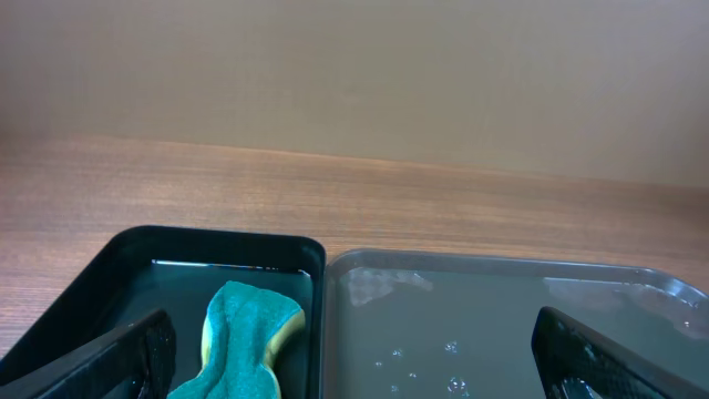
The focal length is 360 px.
> Find the real distance, not the image one, between the point at (236, 176) and the point at (439, 40). Measure in millimetres.
356 millimetres
> Find the real distance, not the image one, between the point at (604, 92) and the point at (664, 36). Measure in millimetres.
105 millimetres
> Find the real distance, not the image one, between the point at (500, 292) and the point at (60, 325). Measure in millimetres.
371 millimetres
> Check: the point at (233, 329) nearer than 610 millimetres to camera? Write 1 for yes and 0 for no.
1
> Along the camera's optical axis, how much farther is the point at (236, 176) than the point at (500, 292)? Measure in millimetres.
149 millimetres
